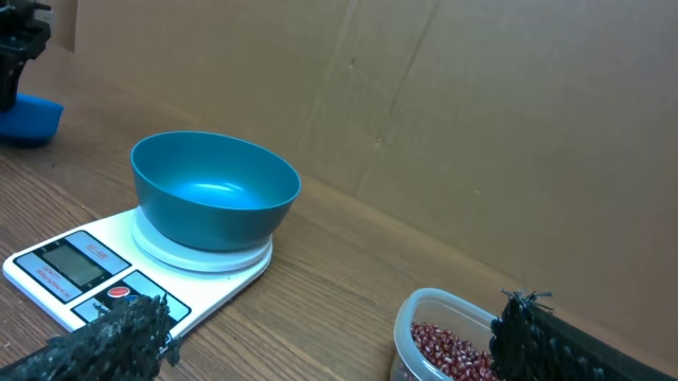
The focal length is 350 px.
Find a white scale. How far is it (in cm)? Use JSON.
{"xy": [111, 259], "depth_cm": 30.1}
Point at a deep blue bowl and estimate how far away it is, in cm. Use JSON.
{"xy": [219, 186], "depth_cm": 42.1}
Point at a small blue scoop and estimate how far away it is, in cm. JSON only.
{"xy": [29, 123], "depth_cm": 41.4}
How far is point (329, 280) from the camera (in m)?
0.414
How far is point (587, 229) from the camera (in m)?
0.529
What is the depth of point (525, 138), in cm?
53.4
